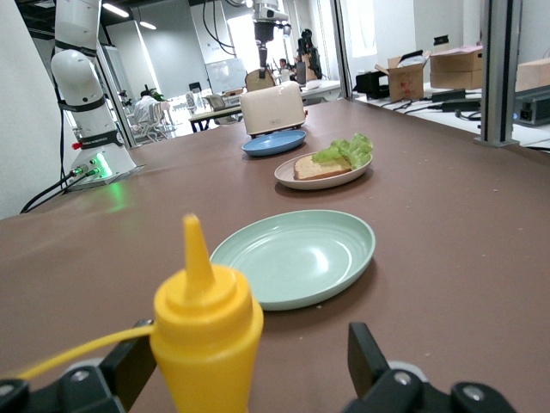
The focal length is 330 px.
How close are the fingertips to the bottle seen at (206, 335), distance-wise?
4.5 centimetres
